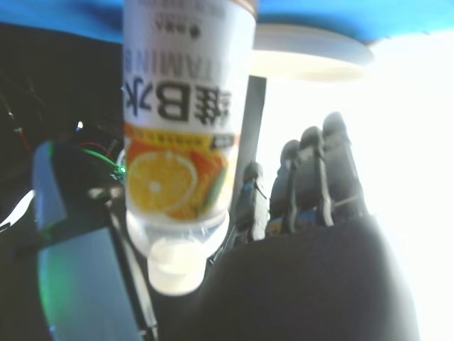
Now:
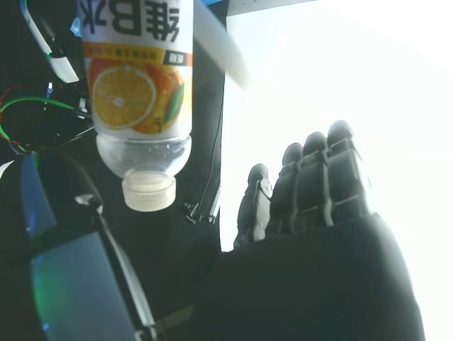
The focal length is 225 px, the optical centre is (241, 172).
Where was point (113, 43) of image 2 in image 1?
[156, 128]
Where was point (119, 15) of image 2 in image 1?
[166, 101]
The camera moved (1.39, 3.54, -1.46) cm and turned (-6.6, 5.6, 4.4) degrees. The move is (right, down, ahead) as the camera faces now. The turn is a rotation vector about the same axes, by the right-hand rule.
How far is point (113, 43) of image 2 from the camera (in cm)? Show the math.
Match in image 1: (156, 128)
Lens distortion: too large to triangulate
Estimated depth: about 10.5 cm
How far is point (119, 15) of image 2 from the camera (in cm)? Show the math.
Match in image 1: (166, 101)
Lens distortion: too large to triangulate
Estimated depth: about 10.1 cm
